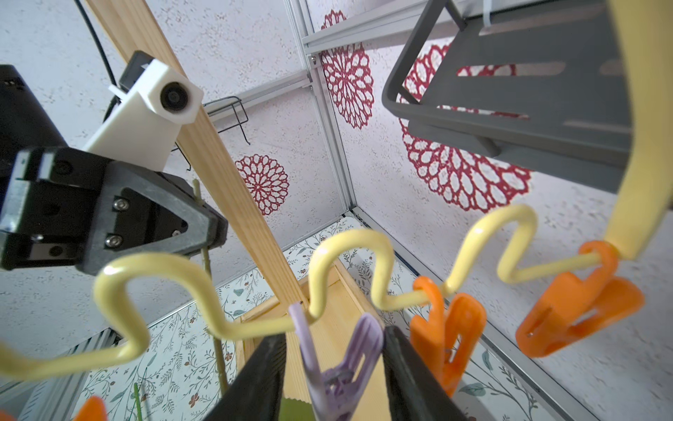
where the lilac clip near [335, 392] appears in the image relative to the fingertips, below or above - below
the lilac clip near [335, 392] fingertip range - 1.6 cm
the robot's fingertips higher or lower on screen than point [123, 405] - higher
